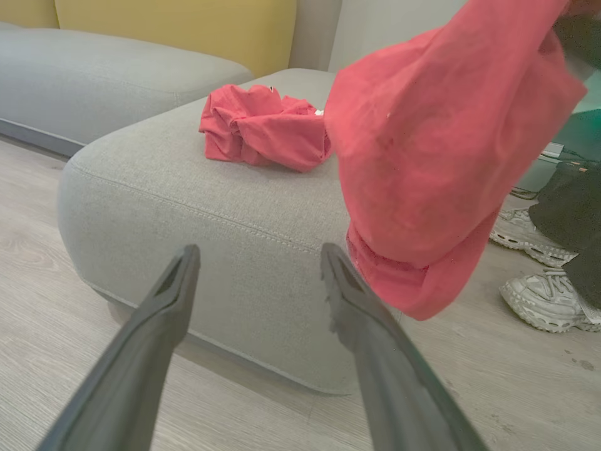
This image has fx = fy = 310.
- Of the point at [575, 149] and the point at [56, 344], which has the smaller depth? Use a full sentence.
- From the camera's viewpoint, the closer of the point at [575, 149] and the point at [56, 344] is the point at [56, 344].
- Of the point at [87, 193] and the point at [236, 65], which has the smaller depth? Use a full sentence.
- From the camera's viewpoint, the closer of the point at [87, 193] and the point at [236, 65] is the point at [87, 193].
- Of the point at [547, 208] and the point at [216, 161], which has the smaller depth? Use a full sentence.
- From the camera's viewpoint, the closer of the point at [547, 208] and the point at [216, 161] is the point at [216, 161].
